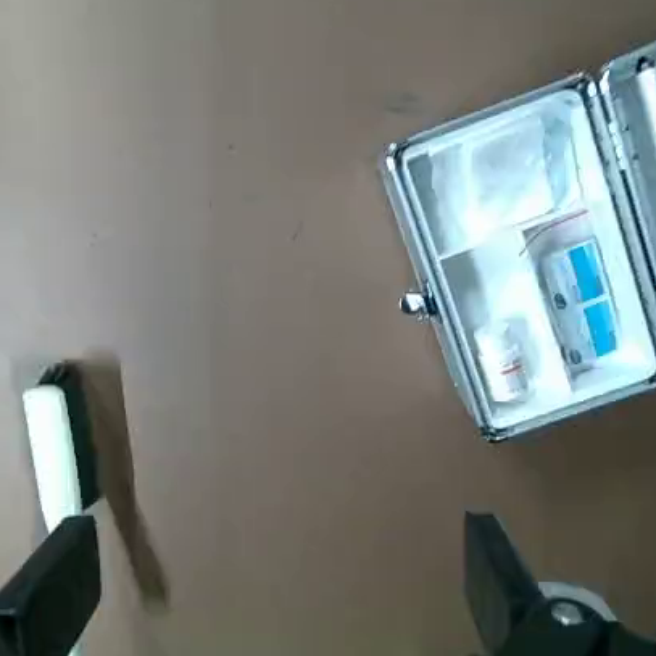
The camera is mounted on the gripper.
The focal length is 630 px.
Depth-wise, along the approach, the small white bottle lies in front of the fingers by 13.5 inches.
The lateral offset of the small white bottle from the gripper fingertips is 5.9 inches to the right.
